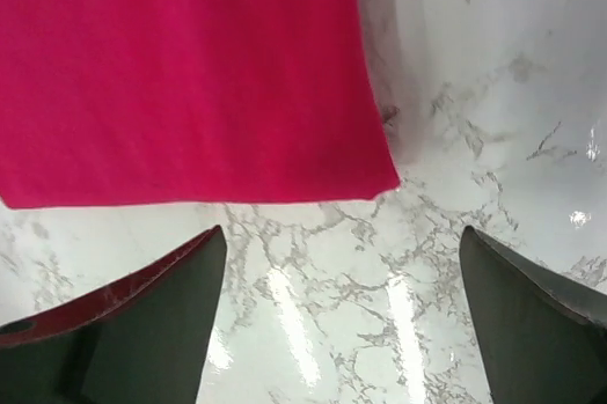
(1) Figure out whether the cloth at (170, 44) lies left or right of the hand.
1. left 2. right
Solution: 1.
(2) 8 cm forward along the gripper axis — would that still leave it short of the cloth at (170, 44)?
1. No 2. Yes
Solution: 1.
